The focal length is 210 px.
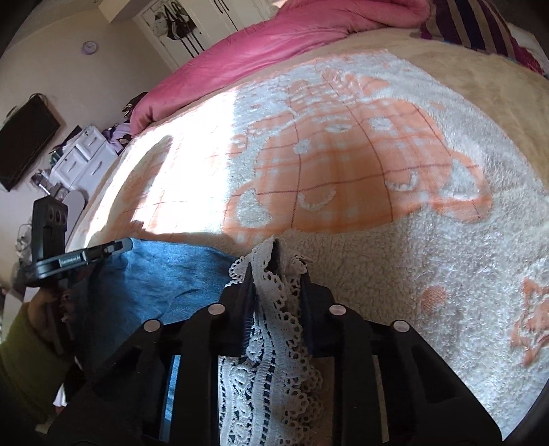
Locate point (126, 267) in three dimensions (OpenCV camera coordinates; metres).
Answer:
(-0.195, 0.060, 0.224)

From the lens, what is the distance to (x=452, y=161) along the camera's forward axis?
126 millimetres

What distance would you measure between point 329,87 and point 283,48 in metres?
0.475

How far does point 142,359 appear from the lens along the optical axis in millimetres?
47

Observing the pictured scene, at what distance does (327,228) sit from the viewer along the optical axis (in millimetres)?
146

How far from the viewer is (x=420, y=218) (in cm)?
11.7

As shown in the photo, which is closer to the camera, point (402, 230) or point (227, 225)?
point (402, 230)

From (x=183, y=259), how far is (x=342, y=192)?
14.8cm

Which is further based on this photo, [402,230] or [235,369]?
[402,230]

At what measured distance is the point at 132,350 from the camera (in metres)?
0.051

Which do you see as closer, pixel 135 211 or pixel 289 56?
pixel 135 211

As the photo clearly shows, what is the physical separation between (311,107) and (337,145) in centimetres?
10.8

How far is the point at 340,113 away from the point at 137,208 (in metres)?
0.366

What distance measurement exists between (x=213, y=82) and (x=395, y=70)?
632 millimetres

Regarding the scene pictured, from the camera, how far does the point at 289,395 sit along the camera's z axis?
0.256 feet

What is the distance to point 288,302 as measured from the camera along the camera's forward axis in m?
0.098

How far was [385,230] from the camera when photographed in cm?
12.5

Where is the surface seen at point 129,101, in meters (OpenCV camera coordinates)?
(-1.779, -1.471, 1.807)

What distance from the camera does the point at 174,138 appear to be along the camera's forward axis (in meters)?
0.465

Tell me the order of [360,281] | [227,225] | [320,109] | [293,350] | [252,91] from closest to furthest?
[293,350], [360,281], [227,225], [320,109], [252,91]

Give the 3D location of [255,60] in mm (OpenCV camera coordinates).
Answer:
(-66, -563, 571)

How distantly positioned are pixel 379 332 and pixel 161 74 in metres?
3.665

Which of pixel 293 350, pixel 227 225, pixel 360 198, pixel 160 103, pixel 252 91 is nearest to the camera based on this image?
pixel 293 350
